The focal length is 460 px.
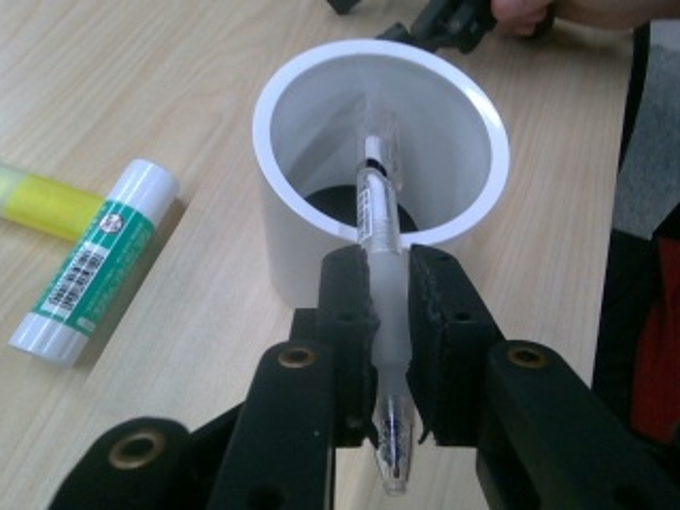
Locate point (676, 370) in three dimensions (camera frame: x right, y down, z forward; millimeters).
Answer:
(193, 67, 261)

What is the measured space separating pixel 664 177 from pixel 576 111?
1.106 meters

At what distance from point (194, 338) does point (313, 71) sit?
12.8 cm

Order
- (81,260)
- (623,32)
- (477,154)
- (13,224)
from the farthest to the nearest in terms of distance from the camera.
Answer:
(623,32) > (13,224) > (81,260) > (477,154)

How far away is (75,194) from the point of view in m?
0.217

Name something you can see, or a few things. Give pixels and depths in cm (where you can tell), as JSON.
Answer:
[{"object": "green-and-white glue stick", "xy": [92, 260], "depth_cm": 19.5}, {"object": "clear pen", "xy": [381, 213]}, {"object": "white cup", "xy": [285, 232], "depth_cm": 15.7}]

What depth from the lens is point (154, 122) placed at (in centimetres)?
25.8

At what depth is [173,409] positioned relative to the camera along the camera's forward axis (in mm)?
198

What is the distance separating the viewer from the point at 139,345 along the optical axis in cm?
20.7

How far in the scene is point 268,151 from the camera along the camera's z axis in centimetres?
14.5

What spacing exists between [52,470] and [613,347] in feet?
1.008

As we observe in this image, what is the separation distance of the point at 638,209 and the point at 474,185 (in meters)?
1.174

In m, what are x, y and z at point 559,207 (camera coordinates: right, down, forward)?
(0.128, -0.028, 0.267)

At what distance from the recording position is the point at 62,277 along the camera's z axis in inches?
7.49

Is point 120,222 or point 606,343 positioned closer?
point 120,222

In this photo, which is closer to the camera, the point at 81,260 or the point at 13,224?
the point at 81,260

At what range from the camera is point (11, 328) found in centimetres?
20.3

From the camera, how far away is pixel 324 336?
3.13 inches
